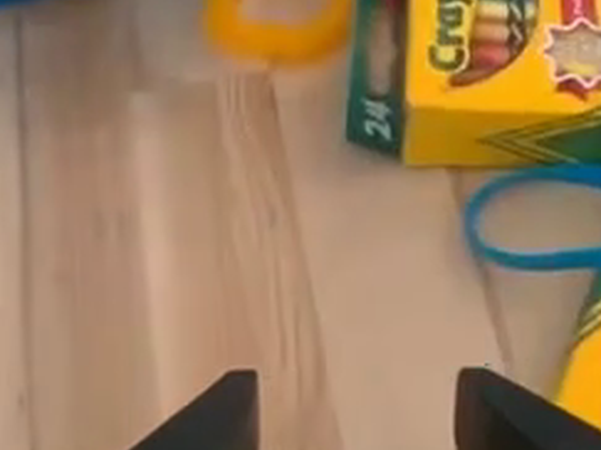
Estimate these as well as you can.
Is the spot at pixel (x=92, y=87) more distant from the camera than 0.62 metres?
Nope

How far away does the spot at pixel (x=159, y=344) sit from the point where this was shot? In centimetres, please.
21.3 centimetres

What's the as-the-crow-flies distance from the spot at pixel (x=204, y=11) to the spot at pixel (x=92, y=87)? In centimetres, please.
4.4 centimetres

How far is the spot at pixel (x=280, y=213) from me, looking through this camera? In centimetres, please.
22.8 centimetres

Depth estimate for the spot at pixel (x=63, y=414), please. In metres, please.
0.205 metres

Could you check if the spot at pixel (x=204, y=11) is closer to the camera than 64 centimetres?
Yep

